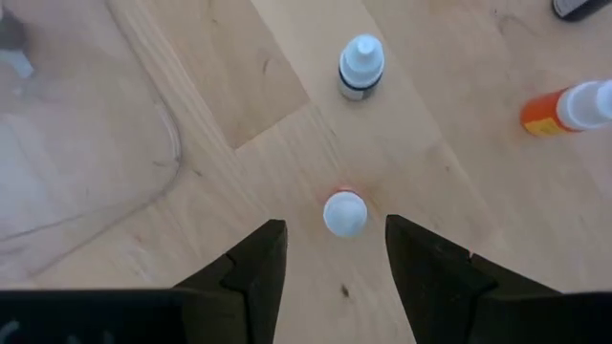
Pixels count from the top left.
### For a 0.038 m opening, is the cap at (345, 210) narrow enough?
yep

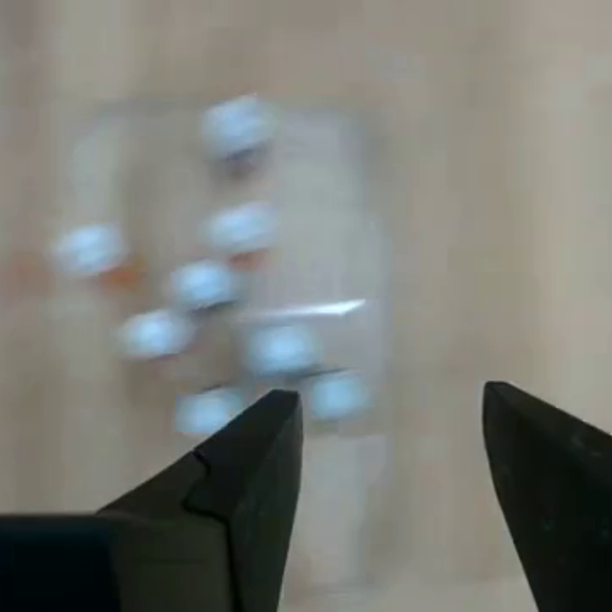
### For a 0.04 m opening, is the white cap at (155, 332) narrow enough?
yep

